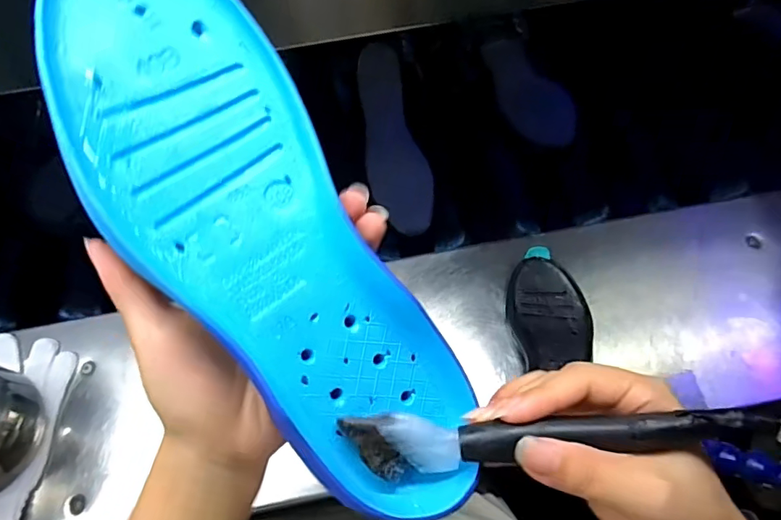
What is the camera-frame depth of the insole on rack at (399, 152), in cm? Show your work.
Edges: (362, 50), (417, 235)
Actual size across the view ≈ 25.3 cm
Size in the image = √((417 − 362)² + (235 − 50)²) = 193 px
Focal length ≈ 510 px
Distance = focal length × actual size ÷ size in the image = 510 × 25.3 ÷ 193 = 66.9 cm
